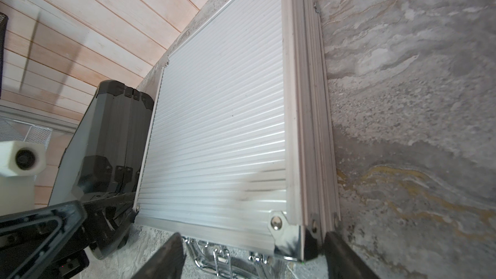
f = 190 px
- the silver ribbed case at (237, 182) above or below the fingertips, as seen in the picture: Above.
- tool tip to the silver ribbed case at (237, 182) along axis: 0.034 m.
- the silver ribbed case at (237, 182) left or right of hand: Left.
